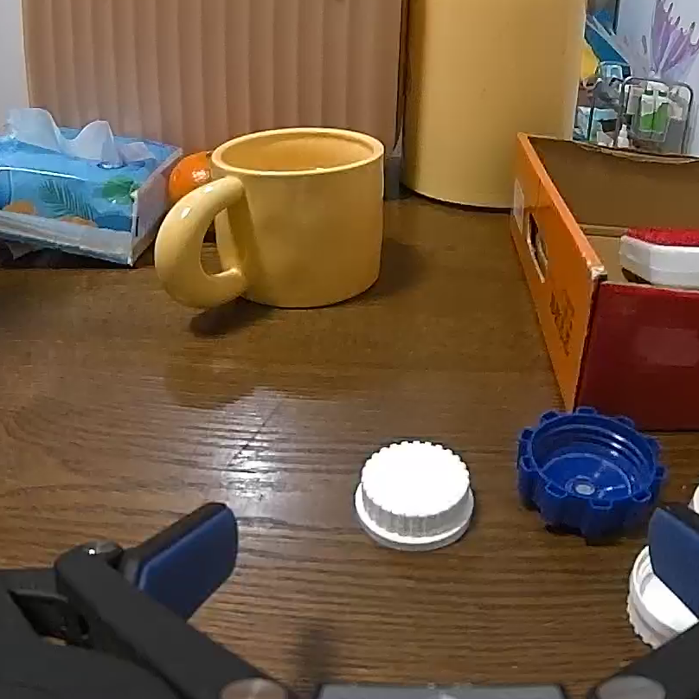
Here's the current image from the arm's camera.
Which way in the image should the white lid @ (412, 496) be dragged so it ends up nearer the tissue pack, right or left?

Left

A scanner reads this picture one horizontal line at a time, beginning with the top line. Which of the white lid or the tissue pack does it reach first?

The tissue pack

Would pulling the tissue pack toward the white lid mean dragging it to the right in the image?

Yes

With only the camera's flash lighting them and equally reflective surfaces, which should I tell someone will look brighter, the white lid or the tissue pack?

The white lid

